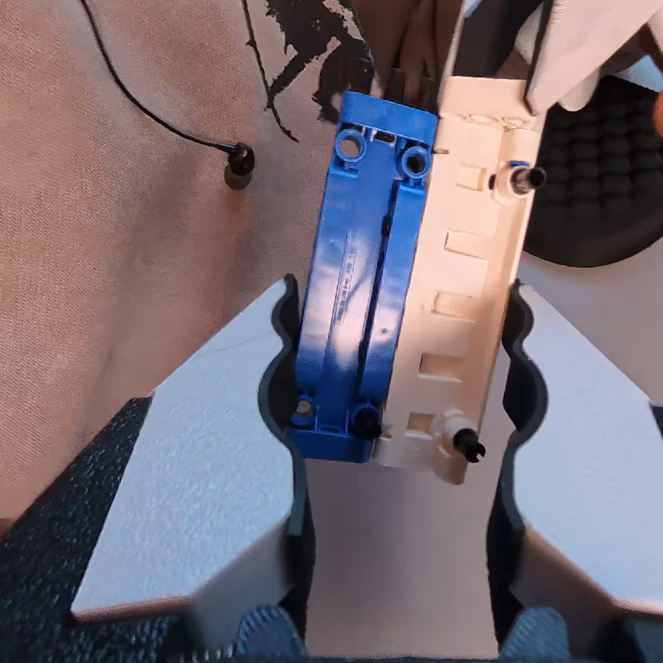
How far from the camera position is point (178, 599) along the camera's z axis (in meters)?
0.065

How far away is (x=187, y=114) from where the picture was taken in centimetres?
24.9

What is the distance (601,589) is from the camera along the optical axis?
0.194 feet

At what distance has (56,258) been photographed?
21.9 cm

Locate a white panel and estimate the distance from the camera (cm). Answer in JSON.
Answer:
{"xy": [466, 282], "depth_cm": 12.4}

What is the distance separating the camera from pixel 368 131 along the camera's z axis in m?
0.123

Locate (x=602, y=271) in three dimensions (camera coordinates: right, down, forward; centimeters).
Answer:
(14.0, -3.1, 25.5)

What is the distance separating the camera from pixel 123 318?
0.236 metres

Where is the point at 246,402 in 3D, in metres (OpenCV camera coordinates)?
(-0.013, 0.012, 0.094)

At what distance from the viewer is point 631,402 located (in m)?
0.084

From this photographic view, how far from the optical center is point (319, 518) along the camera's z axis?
24.4 centimetres

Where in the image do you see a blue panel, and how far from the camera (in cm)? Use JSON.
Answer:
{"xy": [357, 282], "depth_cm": 12.7}
